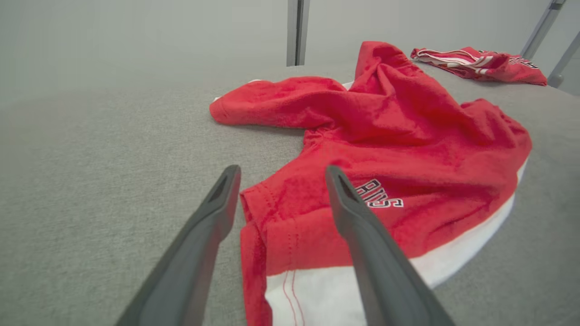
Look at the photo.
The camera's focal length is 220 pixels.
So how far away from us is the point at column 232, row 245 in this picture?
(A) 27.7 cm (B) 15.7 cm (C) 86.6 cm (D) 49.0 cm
(B)
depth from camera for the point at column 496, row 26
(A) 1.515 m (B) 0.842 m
(B)
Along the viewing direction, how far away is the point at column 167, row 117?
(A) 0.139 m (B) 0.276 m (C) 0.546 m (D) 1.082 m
(B)
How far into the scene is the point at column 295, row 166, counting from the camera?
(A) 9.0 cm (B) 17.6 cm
(B)
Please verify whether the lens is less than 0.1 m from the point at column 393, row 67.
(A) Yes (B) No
(B)
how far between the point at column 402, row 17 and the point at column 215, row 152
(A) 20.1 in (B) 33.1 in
(B)
